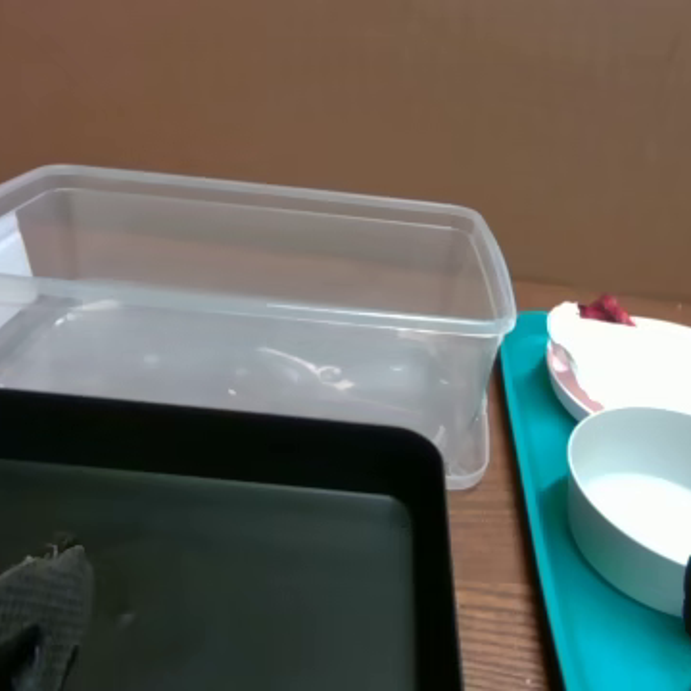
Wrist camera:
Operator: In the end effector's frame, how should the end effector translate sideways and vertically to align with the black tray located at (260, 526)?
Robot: Left by 6.6cm, down by 14.5cm
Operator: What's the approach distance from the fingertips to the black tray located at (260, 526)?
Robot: 16.9cm
